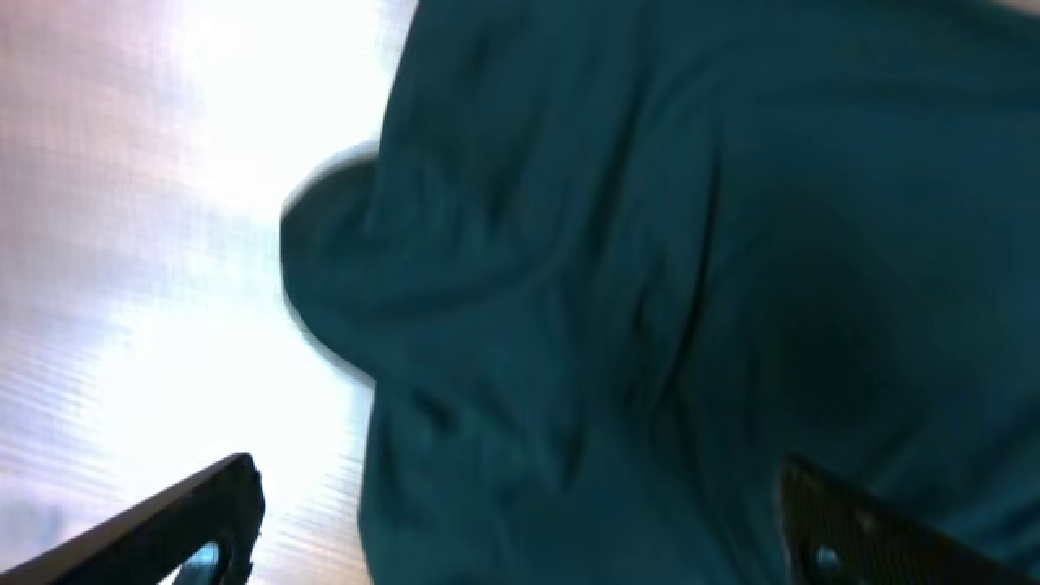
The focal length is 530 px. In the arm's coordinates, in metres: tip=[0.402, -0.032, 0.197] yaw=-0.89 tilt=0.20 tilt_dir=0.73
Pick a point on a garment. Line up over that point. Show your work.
Garment: at (667, 270)
Where the gripper would land: (524, 260)
Error right in the image ~ 0.079 m
Error up in the image ~ -0.005 m
Image right, in the arm's axes = (cos(yaw), sin(yaw)) = (cos(-0.89), sin(-0.89)) = (0.629, -0.777)
Image up, in the arm's axes = (-sin(yaw), cos(yaw)) = (0.777, 0.629)
Move = error right * image right + error up * image up = 0.079 * (0.629, -0.777) + (-0.005) * (0.777, 0.629) = (0.046, -0.065) m
Target = tip + move = (0.402, -0.032) + (0.046, -0.065) = (0.448, -0.097) m
Length of the move = sqrt(0.046**2 + (-0.065)**2) = 0.080 m
Lined up to begin with (within 0.02 m)? 0.080 >= 0.02, so no
